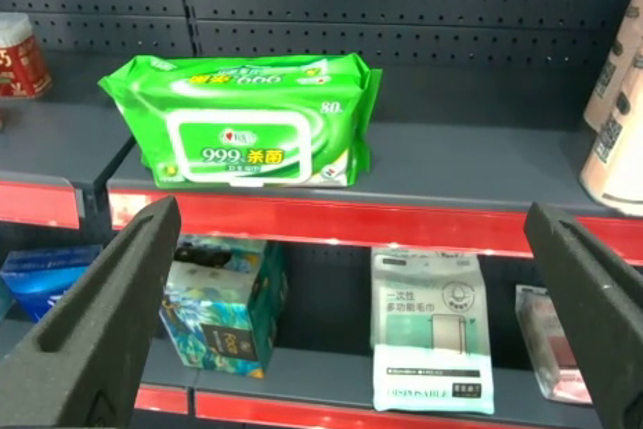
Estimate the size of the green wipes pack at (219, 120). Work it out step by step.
True size ~ 19.3 cm
Edges: (128, 121), (368, 120)
Size in pixels = sqrt((368 - 128)**2 + (121 - 120)**2) = 240 px
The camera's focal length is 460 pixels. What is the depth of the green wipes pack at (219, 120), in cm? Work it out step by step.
Depth = focal length * true size / size in pixels = 460 * 19.3 / 240 = 37.0 cm
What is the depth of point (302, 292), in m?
0.820
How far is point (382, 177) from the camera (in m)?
0.420
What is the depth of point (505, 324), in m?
0.768
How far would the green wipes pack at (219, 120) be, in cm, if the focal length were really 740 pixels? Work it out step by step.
Depth = focal length * true size / size in pixels = 740 * 19.3 / 240 = 59.5 cm
